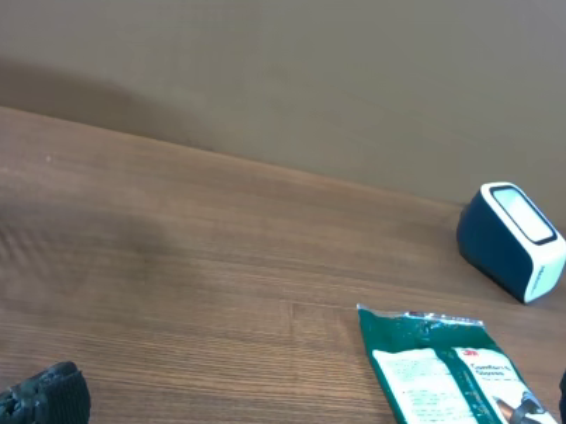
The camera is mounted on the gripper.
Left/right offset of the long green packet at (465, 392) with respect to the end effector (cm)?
10.2 cm right
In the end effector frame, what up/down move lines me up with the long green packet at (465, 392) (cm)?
18.1 cm down
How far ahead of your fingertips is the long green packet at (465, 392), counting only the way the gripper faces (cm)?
17.1 cm
